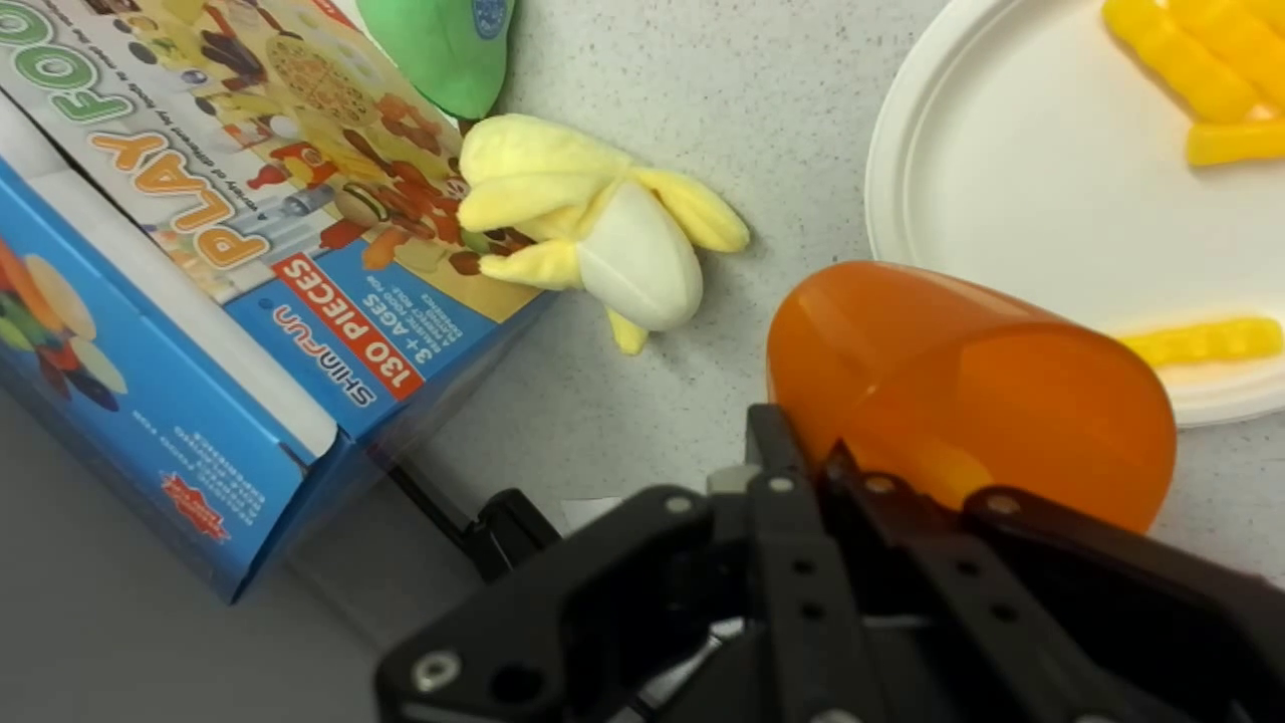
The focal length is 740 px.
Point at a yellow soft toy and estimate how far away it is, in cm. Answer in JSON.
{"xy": [613, 214], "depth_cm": 30.3}
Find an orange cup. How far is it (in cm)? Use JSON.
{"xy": [975, 395], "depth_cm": 17.4}
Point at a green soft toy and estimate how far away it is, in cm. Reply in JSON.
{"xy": [444, 36], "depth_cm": 29.5}
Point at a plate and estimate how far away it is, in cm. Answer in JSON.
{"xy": [1037, 197], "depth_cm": 26.6}
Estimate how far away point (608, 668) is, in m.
0.108
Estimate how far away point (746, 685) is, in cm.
8.6
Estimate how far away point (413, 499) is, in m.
0.554
